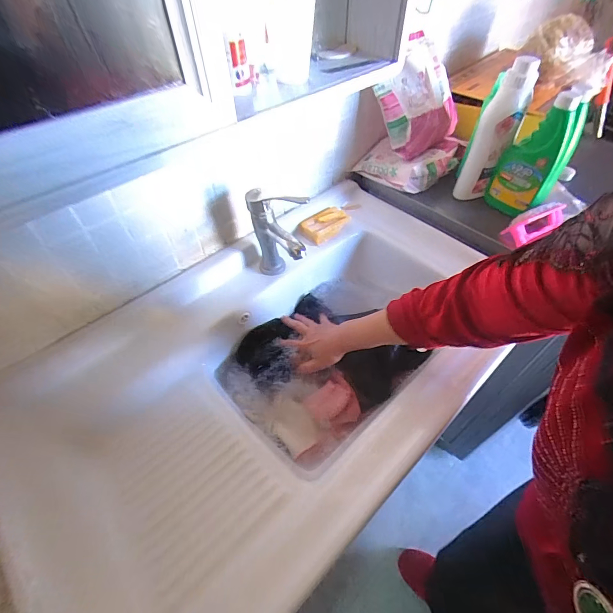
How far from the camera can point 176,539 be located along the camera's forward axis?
0.420 metres

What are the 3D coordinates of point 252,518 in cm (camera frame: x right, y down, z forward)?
(-6.7, 26.2, 42.2)

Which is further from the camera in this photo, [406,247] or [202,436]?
[406,247]

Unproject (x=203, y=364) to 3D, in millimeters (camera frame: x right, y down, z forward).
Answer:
(-180, 102, 599)

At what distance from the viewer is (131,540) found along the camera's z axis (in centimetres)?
41.9

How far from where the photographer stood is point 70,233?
44.9 cm

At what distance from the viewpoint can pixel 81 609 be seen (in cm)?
35.5

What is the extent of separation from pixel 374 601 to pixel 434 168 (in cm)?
113.7

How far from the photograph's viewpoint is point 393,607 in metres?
0.941

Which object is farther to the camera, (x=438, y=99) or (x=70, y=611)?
(x=438, y=99)

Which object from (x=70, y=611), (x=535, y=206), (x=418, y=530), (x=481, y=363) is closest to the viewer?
(x=70, y=611)

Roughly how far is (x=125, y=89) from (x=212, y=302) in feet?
1.146

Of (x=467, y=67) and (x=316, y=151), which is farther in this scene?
(x=467, y=67)

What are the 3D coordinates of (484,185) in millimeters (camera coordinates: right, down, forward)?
(377, -256, 722)

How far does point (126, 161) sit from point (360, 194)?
0.575m

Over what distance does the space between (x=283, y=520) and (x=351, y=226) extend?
55.9 cm

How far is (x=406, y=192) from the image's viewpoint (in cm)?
73.4

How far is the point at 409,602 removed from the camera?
3.098ft

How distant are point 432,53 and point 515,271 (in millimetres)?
621

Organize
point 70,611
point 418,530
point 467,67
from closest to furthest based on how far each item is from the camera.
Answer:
point 70,611
point 467,67
point 418,530

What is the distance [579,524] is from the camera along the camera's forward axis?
218mm

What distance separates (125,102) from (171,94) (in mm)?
46

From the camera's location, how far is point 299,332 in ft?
2.260
